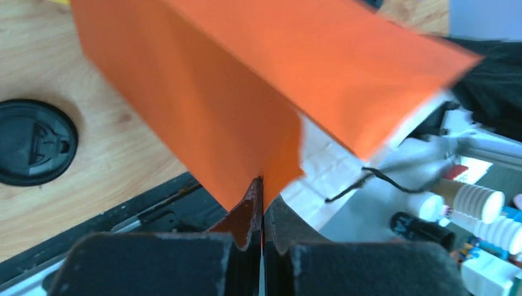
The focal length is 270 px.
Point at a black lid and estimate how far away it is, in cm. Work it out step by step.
Position in the image: (39, 134)
Edge pixels: (39, 101), (39, 184)
Span in the image = 184 − 101 = 83 px
Actual span ≈ 9.5 cm
Distance = focal length × actual span / span in the image = 270 × 9.5 / 83 = 30.9 cm
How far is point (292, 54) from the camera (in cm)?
12.2
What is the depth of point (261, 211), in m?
0.097
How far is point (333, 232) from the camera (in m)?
0.658
